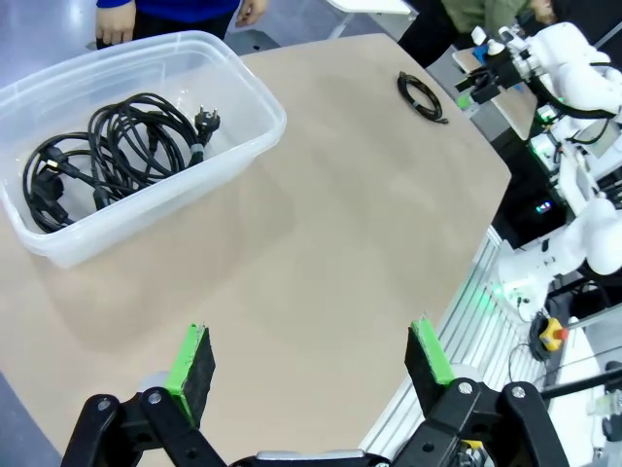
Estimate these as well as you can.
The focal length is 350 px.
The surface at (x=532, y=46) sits 0.54 metres from the camera.
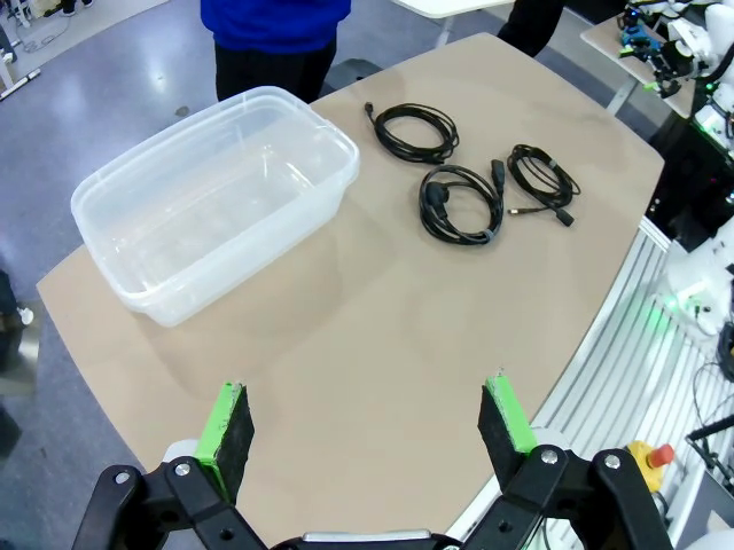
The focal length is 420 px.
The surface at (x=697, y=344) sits 0.75 metres from the camera.
